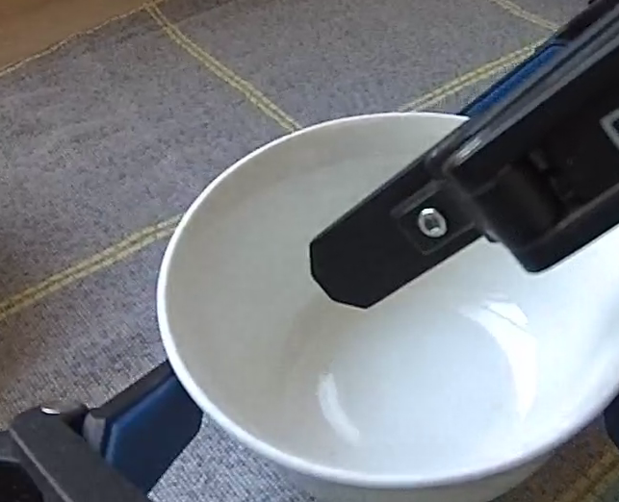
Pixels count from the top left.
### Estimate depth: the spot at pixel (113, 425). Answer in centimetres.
Estimated at 11.0 cm.

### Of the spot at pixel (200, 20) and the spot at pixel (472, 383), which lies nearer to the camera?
The spot at pixel (472, 383), I think.

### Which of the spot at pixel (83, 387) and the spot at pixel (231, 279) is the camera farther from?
Looks like the spot at pixel (83, 387).

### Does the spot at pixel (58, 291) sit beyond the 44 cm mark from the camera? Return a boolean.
False

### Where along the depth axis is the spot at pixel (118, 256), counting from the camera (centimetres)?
I'd estimate 24.0 cm.

